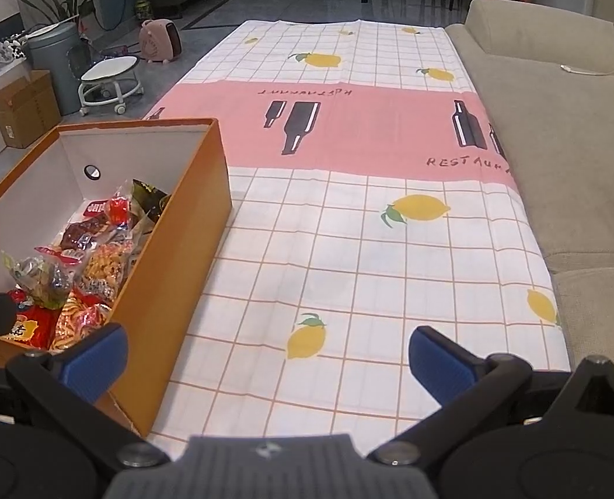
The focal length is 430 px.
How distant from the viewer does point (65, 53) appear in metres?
1.53

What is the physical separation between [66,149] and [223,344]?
317mm

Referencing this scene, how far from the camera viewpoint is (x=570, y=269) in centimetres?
43.5

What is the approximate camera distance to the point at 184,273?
36.0cm

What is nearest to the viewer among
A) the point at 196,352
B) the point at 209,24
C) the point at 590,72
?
the point at 196,352

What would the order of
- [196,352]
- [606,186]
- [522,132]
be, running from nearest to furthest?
1. [196,352]
2. [606,186]
3. [522,132]

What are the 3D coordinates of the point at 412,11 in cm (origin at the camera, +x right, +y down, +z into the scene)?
(80.3, -171.3, 279.6)

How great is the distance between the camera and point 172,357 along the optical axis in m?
0.34

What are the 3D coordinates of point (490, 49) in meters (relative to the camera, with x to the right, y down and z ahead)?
(0.476, -0.497, 0.958)

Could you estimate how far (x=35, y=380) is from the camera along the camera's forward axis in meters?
0.07

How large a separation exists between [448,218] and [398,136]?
0.19 metres

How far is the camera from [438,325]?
373 millimetres

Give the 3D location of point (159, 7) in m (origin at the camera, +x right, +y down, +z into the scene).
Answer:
(-1.092, -1.832, 2.819)

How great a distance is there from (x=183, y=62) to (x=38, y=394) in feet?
7.56

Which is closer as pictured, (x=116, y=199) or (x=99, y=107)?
(x=116, y=199)

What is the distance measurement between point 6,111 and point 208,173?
1559 millimetres

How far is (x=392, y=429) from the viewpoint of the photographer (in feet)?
1.00

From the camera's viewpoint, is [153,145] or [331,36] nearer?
[153,145]

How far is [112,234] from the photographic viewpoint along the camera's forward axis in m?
0.45

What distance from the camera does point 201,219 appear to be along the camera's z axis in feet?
1.29

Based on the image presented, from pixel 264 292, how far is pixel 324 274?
61 millimetres

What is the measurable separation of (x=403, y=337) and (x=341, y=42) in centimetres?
79.8

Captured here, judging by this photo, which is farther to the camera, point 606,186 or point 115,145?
point 606,186
